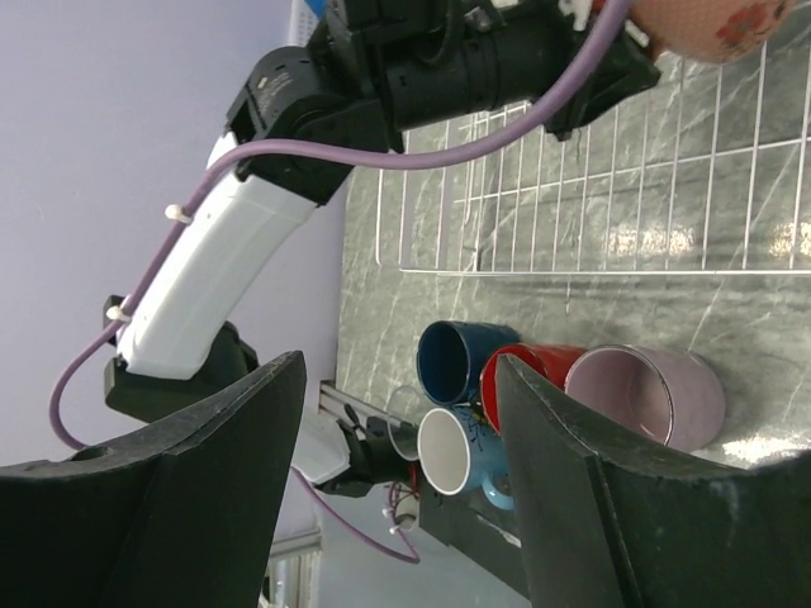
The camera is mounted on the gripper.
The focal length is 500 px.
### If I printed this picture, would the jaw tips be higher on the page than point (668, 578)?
Yes.

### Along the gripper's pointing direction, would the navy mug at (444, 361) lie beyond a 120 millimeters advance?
yes

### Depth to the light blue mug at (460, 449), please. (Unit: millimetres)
I'd say 488 millimeters.

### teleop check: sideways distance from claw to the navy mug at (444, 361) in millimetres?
Looks like 36 millimeters right.

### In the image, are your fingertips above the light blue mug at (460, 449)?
Yes.

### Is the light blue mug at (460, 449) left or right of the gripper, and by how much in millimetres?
Close to 49 millimeters right.

